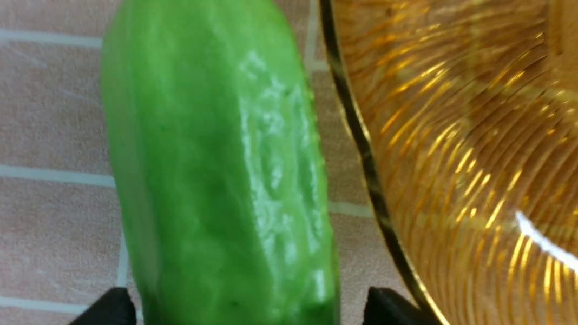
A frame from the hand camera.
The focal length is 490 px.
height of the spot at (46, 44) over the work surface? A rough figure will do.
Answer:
Approx. 0.00 m
